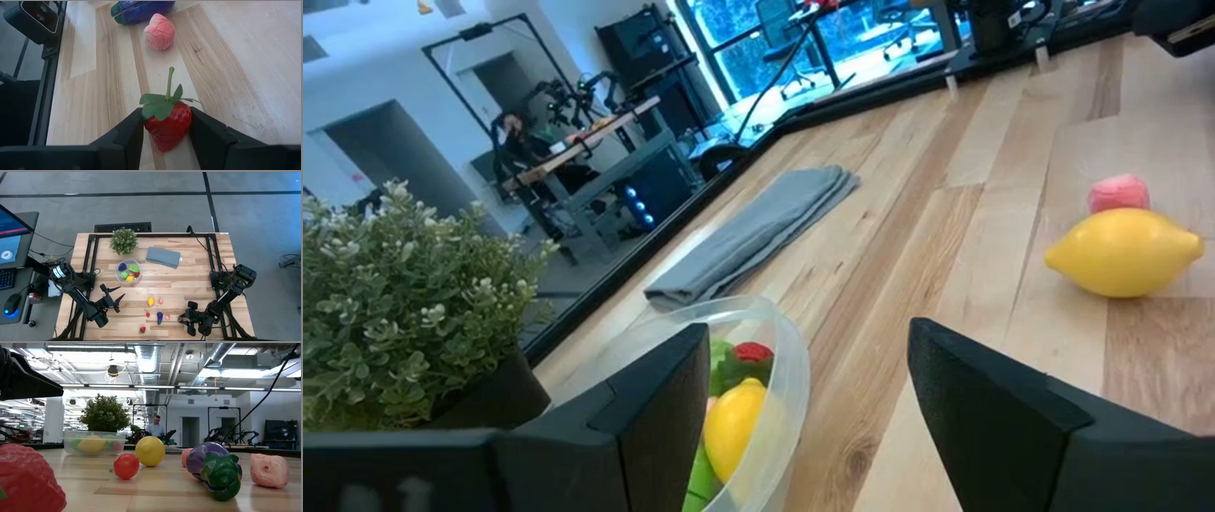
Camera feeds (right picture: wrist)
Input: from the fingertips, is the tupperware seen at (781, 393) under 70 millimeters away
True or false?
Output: False
